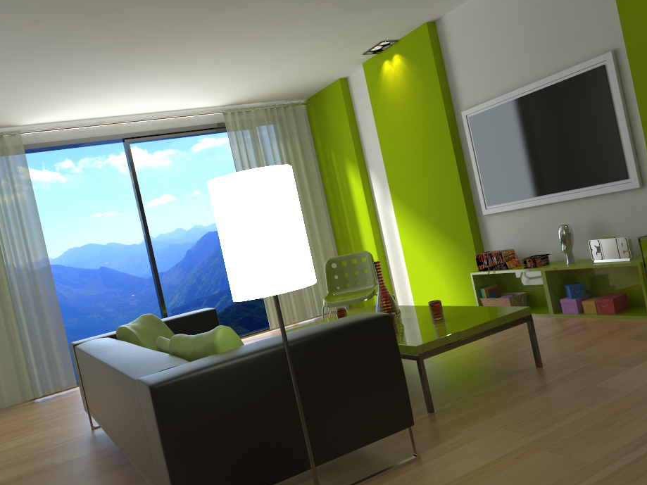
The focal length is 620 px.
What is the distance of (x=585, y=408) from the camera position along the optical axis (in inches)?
108

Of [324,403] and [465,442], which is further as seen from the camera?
[465,442]

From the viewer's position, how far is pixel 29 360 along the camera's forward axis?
5.98m

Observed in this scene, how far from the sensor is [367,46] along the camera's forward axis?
5.93 metres

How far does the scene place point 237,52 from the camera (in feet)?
17.3

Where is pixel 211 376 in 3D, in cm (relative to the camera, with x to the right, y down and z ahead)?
(-39, 47, 220)

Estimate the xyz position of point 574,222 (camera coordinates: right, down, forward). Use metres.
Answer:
(1.90, -0.16, 4.73)

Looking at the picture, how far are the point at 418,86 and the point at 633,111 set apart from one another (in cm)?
214

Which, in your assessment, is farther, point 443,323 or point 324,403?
point 443,323

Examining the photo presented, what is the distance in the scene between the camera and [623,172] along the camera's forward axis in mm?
4261

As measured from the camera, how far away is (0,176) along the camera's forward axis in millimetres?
5995

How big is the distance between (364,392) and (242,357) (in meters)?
0.53

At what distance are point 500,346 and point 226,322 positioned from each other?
9571 mm

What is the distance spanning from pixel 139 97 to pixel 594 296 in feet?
14.5

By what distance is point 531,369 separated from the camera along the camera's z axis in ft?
11.5

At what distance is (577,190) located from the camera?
462 cm

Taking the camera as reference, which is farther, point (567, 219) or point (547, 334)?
point (567, 219)

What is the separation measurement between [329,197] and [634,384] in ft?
16.8

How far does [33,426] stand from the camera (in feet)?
16.0

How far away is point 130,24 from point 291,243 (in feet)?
9.57

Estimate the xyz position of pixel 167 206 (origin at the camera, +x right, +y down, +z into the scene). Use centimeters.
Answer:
(-324, -74, 1294)

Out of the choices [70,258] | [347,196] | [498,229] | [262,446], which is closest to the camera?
[262,446]

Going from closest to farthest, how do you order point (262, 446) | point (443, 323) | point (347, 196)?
1. point (262, 446)
2. point (443, 323)
3. point (347, 196)
